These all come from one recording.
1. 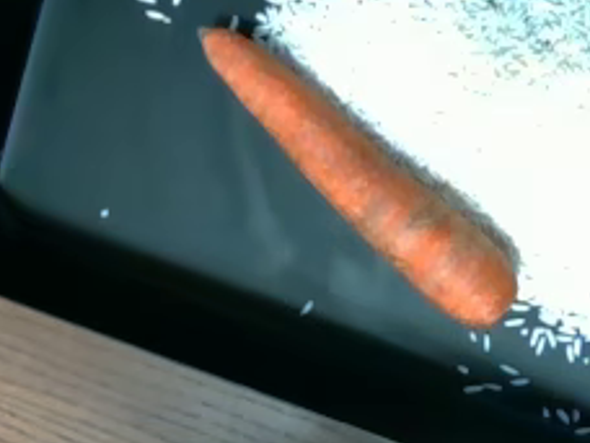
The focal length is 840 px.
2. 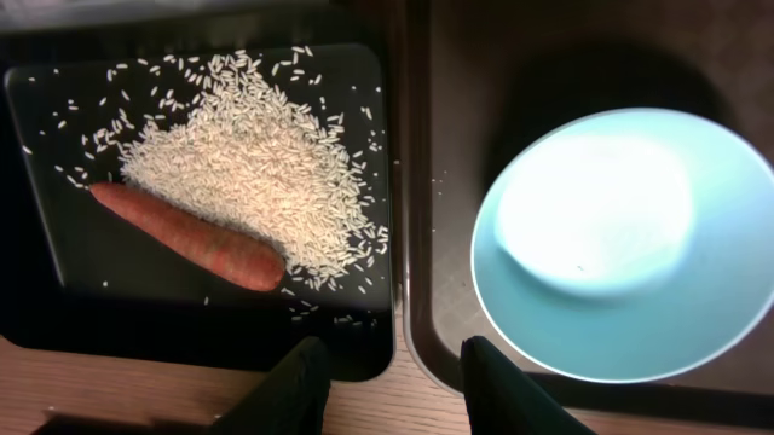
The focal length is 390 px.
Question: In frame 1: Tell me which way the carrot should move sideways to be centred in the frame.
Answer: left

